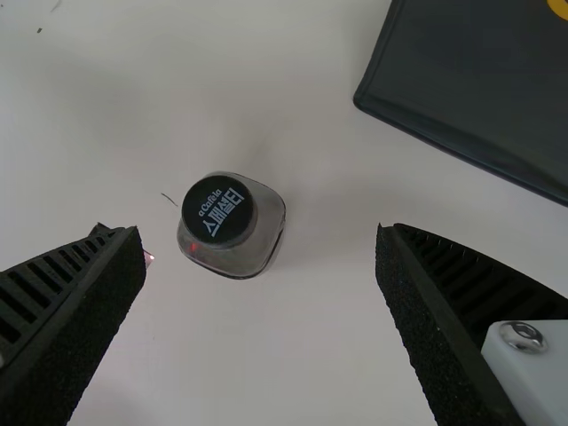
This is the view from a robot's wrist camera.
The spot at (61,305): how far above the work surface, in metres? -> 0.267 m
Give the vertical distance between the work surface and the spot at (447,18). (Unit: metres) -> 0.149 m
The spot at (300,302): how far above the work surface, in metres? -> 0.000 m
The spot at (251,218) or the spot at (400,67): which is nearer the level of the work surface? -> the spot at (400,67)
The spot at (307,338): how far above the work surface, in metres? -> 0.000 m
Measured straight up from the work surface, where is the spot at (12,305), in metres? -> 0.268 m
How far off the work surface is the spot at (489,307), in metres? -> 0.269 m
